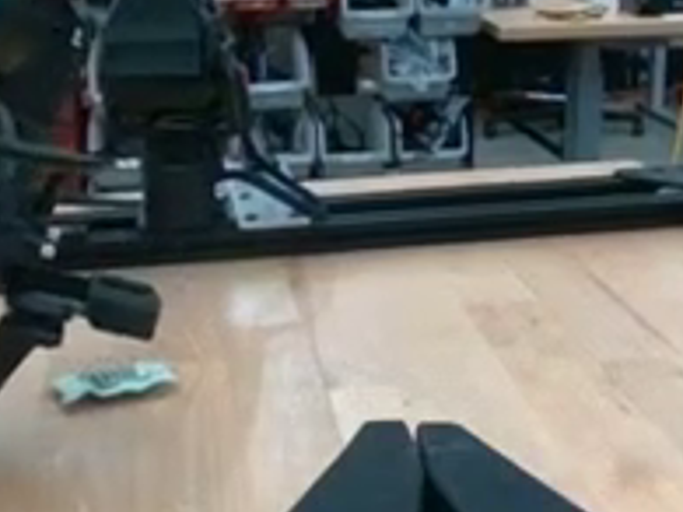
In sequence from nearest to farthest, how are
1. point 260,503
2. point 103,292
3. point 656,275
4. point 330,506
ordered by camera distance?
point 330,506
point 260,503
point 103,292
point 656,275

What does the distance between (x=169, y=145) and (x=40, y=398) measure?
236 mm

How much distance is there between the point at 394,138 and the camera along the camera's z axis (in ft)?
7.446

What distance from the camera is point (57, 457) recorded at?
487 millimetres

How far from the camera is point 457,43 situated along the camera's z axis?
2.292 meters

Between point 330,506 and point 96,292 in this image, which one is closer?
point 330,506

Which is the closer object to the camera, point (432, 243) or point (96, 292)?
point (96, 292)

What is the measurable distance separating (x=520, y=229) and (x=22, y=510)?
1.377 feet

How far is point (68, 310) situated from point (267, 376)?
0.115 m

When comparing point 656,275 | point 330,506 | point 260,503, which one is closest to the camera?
point 330,506

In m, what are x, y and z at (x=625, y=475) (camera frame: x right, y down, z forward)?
(0.116, 0.090, 0.470)

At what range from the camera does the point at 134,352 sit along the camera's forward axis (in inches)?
23.23

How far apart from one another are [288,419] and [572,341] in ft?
0.549

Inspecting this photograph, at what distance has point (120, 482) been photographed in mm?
467

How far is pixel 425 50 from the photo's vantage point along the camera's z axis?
2266 mm

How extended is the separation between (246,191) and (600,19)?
66.82 inches

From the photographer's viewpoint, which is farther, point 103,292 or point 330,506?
point 103,292

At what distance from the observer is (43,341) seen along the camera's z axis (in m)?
0.492

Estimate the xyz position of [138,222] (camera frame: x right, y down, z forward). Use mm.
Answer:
(-138, -22, 761)

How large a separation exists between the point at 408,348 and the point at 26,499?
218 millimetres

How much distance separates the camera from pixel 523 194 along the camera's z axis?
0.815 metres

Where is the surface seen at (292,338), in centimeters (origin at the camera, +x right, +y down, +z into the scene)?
(-2.7, 4.4, 60.9)

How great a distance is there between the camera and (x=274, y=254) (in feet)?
2.426
